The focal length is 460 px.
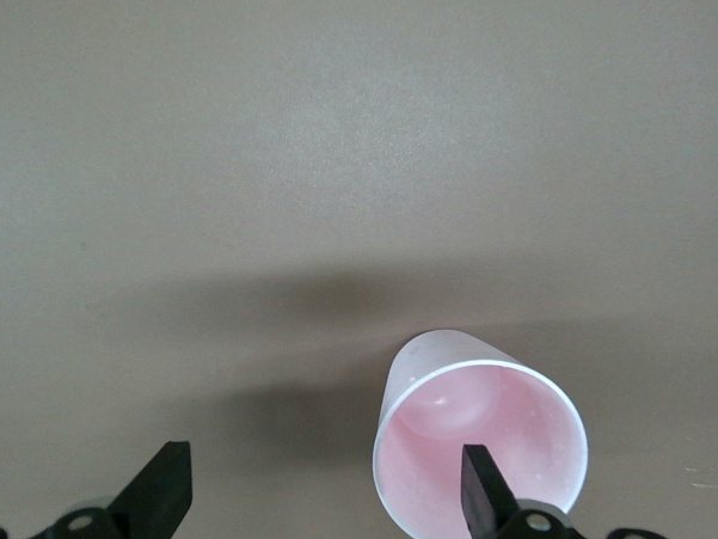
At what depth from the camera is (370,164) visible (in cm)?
23.0

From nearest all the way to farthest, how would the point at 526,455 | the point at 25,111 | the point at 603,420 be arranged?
1. the point at 526,455
2. the point at 25,111
3. the point at 603,420

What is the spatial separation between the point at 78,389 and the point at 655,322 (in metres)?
0.307

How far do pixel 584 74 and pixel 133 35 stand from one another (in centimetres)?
21.9

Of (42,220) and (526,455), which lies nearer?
(526,455)

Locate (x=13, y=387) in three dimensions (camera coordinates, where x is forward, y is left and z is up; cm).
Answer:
(24.2, 18.4, -6.3)

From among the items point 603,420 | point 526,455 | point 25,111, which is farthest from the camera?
point 603,420

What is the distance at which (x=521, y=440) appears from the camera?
7.94 inches

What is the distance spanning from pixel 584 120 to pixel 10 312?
308 millimetres

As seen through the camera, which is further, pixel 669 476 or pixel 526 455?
pixel 669 476

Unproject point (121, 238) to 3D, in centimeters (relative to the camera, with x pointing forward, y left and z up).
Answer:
(23.3, 12.1, 1.6)

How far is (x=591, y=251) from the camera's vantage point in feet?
0.774

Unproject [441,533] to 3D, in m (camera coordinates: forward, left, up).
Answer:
(0.166, -0.030, -0.097)

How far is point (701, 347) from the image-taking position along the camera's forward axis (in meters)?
0.242

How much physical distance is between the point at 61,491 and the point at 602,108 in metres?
0.349

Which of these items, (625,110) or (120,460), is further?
(120,460)

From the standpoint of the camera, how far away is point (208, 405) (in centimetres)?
24.4

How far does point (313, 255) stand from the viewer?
23.5cm

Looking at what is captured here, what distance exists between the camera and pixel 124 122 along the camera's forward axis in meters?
0.227

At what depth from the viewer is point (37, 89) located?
0.737 ft

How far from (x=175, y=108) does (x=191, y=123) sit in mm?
11

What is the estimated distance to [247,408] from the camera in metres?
0.245

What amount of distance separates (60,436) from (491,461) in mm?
232
